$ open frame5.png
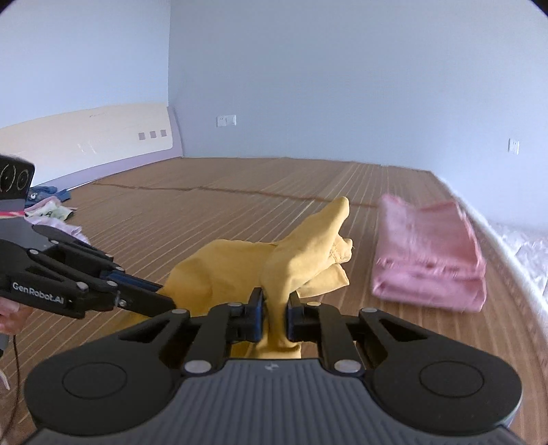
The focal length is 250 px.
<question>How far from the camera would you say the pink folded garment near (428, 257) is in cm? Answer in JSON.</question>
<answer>{"answer_cm": 28.4}</answer>
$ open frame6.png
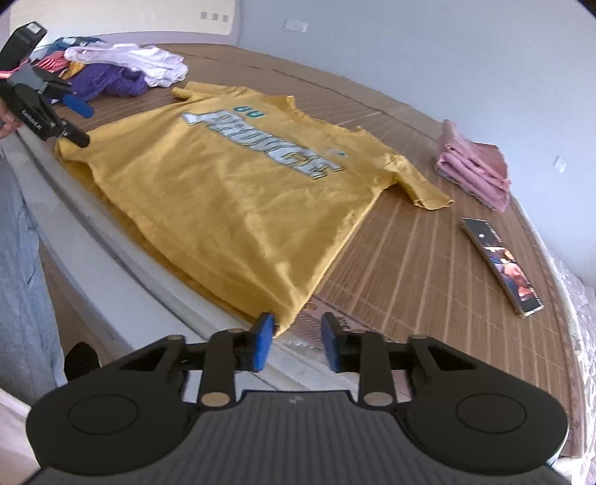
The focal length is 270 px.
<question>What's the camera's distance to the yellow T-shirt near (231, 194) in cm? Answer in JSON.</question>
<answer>{"answer_cm": 24.9}</answer>
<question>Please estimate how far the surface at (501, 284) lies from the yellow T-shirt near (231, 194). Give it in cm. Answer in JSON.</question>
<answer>{"answer_cm": 32.0}</answer>
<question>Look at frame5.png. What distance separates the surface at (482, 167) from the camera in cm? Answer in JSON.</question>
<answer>{"answer_cm": 118.7}</answer>
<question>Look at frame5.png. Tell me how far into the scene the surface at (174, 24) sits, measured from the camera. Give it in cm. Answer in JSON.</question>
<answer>{"answer_cm": 154.9}</answer>
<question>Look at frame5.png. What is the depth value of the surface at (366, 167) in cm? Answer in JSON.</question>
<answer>{"answer_cm": 127.0}</answer>
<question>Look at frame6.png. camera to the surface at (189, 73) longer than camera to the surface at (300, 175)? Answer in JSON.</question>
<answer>{"answer": true}</answer>
